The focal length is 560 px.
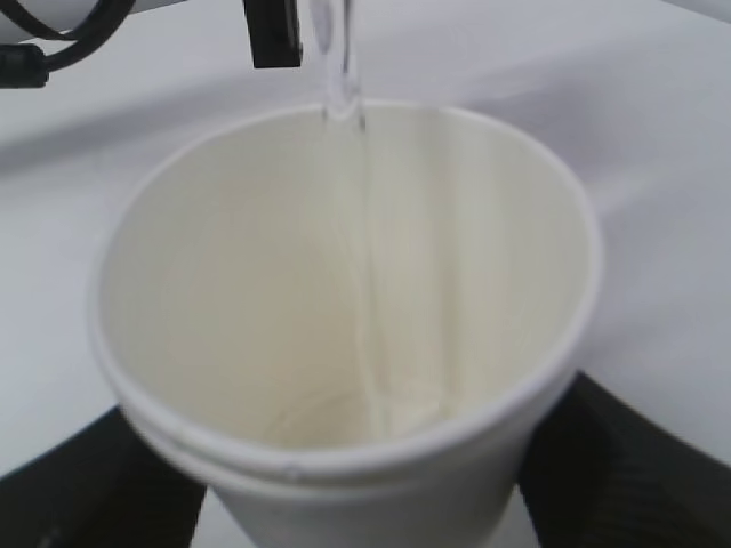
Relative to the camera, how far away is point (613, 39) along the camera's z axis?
42.2cm

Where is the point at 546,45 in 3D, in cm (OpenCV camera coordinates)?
(13.6, -15.9, 43.0)

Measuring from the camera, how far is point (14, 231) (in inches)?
12.56

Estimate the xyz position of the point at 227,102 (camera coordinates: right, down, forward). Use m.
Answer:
(-0.105, -0.114, 0.423)

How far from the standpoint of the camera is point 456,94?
1.271 feet

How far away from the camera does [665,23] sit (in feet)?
1.414

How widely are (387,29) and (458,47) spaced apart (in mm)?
86

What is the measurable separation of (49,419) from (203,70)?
349mm

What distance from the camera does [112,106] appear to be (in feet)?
1.453

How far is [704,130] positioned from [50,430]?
344mm

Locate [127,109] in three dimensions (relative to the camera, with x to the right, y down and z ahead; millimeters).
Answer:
(-186, -112, 437)

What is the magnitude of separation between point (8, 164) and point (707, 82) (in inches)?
18.15

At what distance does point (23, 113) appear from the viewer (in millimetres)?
457

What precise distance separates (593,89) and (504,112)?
0.061 m

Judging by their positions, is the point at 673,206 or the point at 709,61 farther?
the point at 709,61

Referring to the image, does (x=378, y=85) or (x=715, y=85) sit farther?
(x=378, y=85)

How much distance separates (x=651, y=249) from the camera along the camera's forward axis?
243 mm

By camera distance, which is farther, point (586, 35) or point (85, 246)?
point (586, 35)

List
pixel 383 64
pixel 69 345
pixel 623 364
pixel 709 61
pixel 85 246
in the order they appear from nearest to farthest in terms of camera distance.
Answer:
1. pixel 623 364
2. pixel 69 345
3. pixel 85 246
4. pixel 709 61
5. pixel 383 64

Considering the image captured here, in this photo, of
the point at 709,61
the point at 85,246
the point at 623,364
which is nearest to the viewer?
the point at 623,364

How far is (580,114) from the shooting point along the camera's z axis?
340 mm

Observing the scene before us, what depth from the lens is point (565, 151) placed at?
1.026 feet
